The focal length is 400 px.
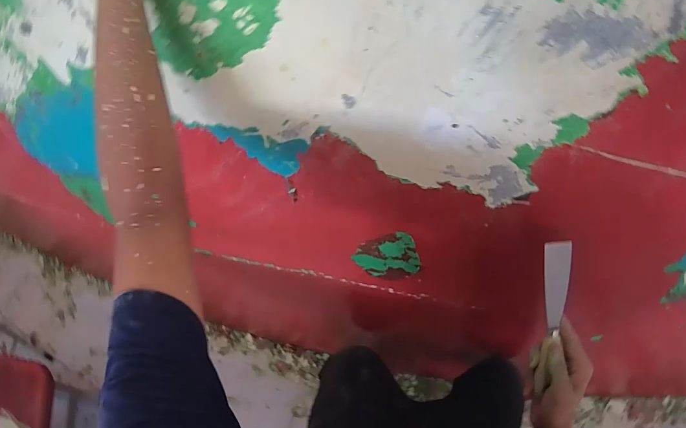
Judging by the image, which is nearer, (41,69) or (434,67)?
(434,67)

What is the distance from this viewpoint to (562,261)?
387mm

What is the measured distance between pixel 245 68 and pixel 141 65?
0.358 feet

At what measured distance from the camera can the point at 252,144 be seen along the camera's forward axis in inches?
17.95

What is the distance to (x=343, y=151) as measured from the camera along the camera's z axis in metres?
0.421

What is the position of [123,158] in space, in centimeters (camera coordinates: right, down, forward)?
(-18.1, -4.5, 29.0)

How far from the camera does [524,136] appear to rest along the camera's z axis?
1.071ft

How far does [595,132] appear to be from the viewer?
29.5 cm

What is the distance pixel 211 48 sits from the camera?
0.347 meters

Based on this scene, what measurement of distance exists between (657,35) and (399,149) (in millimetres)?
268

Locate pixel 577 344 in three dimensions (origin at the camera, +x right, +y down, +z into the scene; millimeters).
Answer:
(258, 145, 367)

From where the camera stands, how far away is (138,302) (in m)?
0.262

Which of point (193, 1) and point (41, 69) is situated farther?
point (41, 69)

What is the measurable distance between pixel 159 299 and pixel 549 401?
0.399m

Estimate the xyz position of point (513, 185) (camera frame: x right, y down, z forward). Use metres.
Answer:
(0.175, -0.029, 0.383)

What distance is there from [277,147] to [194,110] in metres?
0.111

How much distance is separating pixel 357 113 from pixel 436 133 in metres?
0.076

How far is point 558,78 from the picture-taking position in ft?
0.888

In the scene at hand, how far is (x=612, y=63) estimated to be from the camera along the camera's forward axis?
239mm

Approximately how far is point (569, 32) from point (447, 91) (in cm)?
11.8
